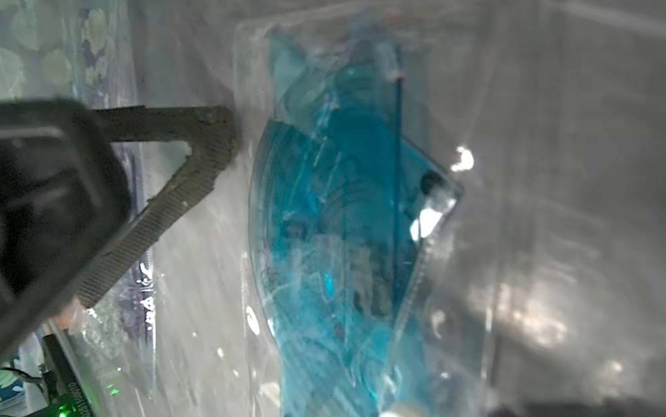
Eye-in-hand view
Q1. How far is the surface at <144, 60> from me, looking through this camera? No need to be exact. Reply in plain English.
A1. Its depth is about 18 centimeters.

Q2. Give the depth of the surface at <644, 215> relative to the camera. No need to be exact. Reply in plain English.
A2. That's 7 centimeters.

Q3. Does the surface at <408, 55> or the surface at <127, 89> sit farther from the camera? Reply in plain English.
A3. The surface at <127, 89>, I'd say.

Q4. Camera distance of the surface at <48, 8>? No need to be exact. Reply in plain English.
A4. Maybe 26 centimeters.

